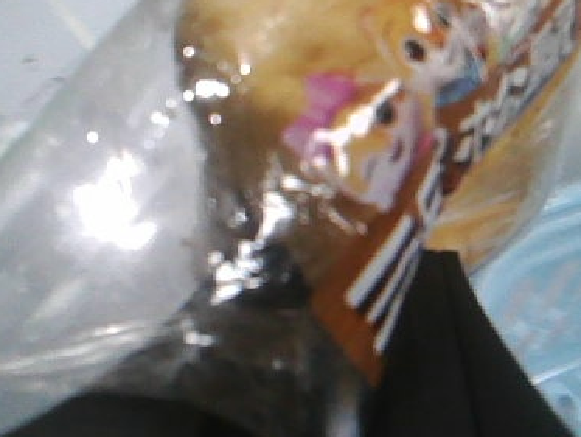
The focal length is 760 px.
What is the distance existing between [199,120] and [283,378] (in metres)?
0.050

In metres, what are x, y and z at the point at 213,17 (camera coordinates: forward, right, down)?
(0.135, -0.014, -0.036)

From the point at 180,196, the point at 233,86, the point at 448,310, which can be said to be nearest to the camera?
the point at 448,310

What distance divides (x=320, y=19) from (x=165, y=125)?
111 millimetres

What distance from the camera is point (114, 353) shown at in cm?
9.4

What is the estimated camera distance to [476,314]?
0.323 ft

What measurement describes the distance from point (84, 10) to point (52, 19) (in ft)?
0.073

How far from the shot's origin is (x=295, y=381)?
8.7 cm

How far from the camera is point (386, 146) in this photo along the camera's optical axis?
0.355 feet

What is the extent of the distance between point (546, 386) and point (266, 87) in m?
0.346

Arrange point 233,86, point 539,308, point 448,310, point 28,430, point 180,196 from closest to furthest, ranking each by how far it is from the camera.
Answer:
point 28,430 → point 448,310 → point 233,86 → point 180,196 → point 539,308

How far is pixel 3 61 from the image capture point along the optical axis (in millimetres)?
513

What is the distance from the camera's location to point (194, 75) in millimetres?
125

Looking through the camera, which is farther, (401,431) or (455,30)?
(455,30)

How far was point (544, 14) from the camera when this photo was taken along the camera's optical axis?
0.146 m

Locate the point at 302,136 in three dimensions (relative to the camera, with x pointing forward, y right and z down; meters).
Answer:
(0.108, 0.002, -0.012)

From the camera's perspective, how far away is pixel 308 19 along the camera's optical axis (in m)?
0.129

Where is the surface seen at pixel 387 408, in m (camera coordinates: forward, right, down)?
(0.081, 0.010, 0.019)

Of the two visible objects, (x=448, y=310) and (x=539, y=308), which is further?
(x=539, y=308)

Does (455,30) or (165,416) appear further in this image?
(455,30)

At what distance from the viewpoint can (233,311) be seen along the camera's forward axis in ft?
0.309

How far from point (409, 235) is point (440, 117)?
0.081 ft

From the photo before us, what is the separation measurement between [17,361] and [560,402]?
0.324 meters
